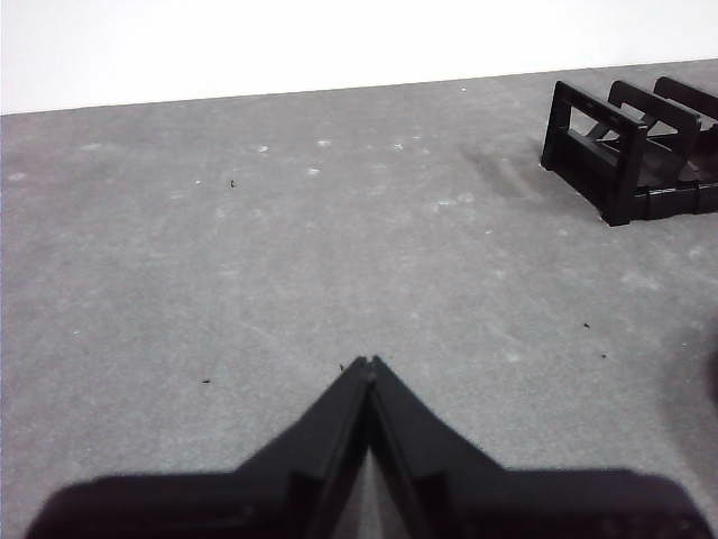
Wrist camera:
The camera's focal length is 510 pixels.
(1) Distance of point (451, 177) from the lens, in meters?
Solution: Approx. 0.470 metres.
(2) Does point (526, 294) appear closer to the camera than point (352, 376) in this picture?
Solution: No.
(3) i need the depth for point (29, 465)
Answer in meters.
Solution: Approx. 0.235 metres.
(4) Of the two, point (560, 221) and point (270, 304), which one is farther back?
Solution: Point (560, 221).
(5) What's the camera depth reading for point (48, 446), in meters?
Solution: Approx. 0.243 metres.
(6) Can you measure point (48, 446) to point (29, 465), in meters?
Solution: Approx. 0.011 metres.
